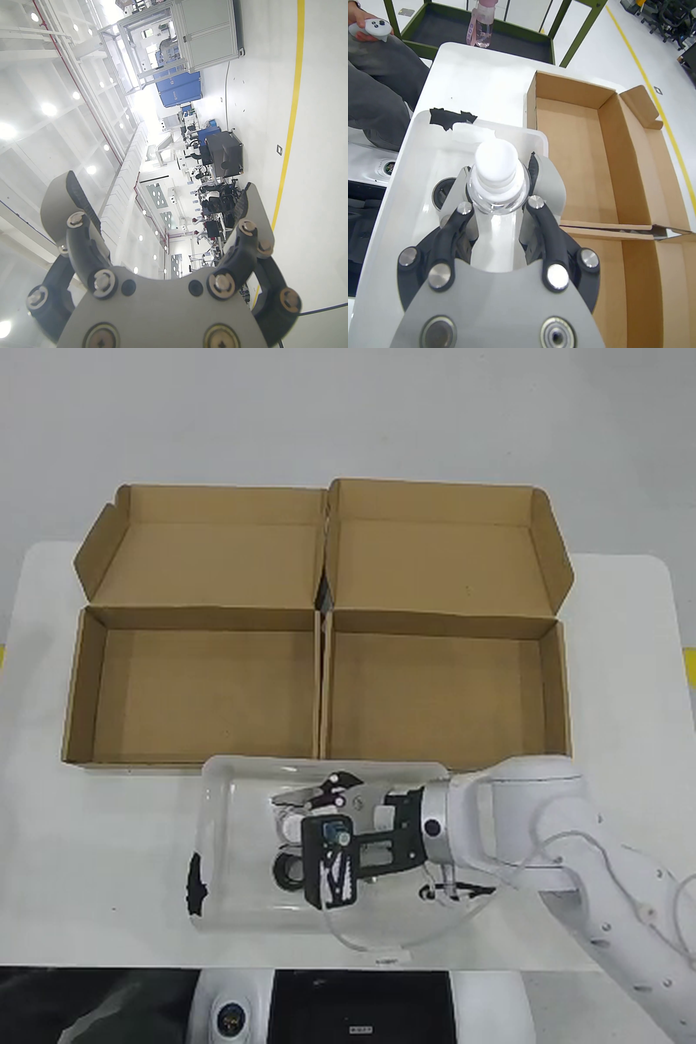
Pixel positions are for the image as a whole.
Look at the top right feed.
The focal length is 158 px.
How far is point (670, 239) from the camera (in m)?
0.248
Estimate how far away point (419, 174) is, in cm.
27.4
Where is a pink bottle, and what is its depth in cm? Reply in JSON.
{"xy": [480, 23], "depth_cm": 64.7}
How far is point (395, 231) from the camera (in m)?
0.223
